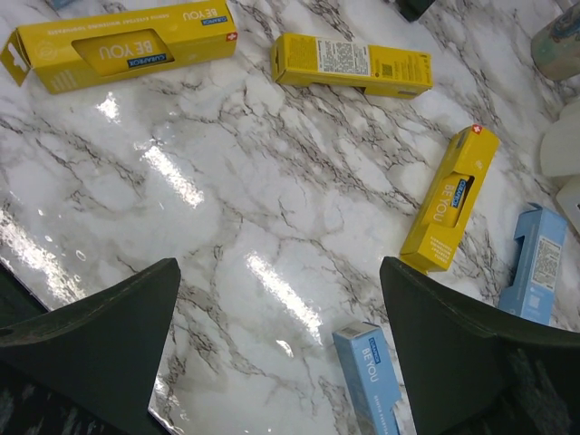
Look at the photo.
Operator: Tell me if the gripper is on the right or left side of the light blue carton at pixel (540,230) as shown in the photo.
Robot: Left.
Operator: Hey, can you tell whether the yellow Curaprox toothpaste carton at pixel (430,246) is left or right of the gripper in this picture?
Robot: Right.
